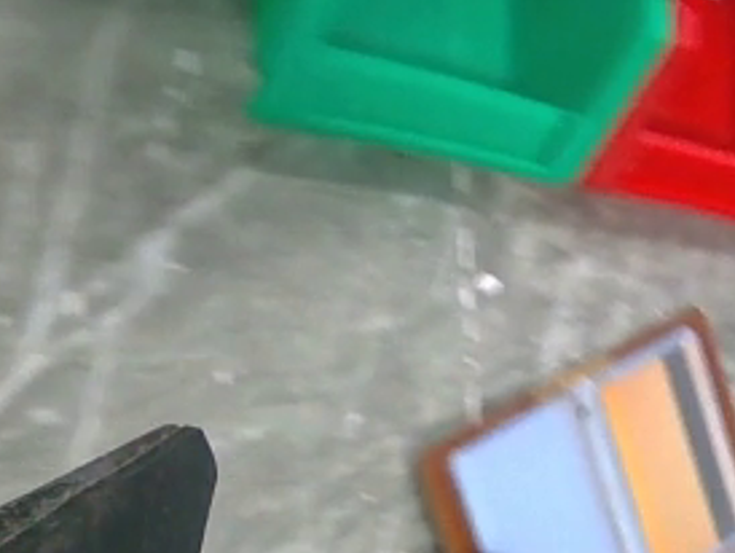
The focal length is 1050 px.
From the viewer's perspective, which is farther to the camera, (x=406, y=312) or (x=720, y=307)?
(x=720, y=307)

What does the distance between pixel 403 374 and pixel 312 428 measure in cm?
3.9

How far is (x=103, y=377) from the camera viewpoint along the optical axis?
1.043 ft

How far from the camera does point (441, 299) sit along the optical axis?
37.6 centimetres

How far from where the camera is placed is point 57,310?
1.030 ft

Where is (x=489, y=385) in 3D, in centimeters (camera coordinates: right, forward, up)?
(4.5, 38.1, -4.0)

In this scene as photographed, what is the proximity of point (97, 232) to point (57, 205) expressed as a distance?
0.013 metres

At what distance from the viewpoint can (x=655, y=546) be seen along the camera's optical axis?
402mm

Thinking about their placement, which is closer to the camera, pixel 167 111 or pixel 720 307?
pixel 167 111

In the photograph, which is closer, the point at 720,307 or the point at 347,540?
the point at 347,540

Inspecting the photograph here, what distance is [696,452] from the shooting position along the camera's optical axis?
42.1 centimetres

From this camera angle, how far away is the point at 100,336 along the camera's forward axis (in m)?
0.319

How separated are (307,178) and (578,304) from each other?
12.1 cm

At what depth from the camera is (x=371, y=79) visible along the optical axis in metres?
0.319

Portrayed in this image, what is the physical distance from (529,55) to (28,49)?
17.0 centimetres

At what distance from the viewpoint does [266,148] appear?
13.77 inches

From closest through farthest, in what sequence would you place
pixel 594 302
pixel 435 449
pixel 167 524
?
1. pixel 167 524
2. pixel 435 449
3. pixel 594 302

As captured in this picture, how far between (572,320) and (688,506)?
9.2cm

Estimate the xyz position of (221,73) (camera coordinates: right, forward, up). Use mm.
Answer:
(-45, 345, 63)

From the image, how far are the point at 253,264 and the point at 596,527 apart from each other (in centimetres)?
16.2

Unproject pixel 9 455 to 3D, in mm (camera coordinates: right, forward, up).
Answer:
(-97, 304, -49)

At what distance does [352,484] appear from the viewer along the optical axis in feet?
1.152

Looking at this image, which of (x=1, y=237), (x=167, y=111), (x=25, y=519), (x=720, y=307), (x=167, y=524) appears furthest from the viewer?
(x=720, y=307)
